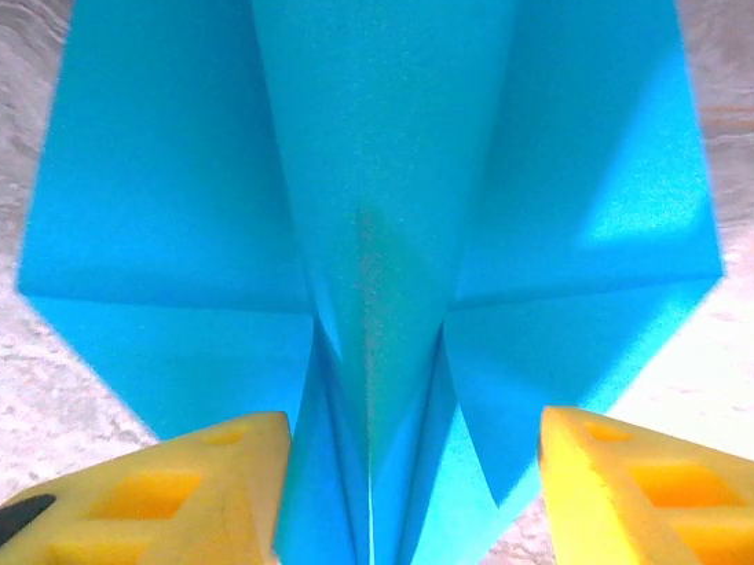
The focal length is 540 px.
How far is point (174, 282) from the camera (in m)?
0.093
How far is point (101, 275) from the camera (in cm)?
9.0
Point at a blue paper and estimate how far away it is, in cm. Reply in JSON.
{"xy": [505, 206], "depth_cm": 9.7}
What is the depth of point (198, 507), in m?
0.062
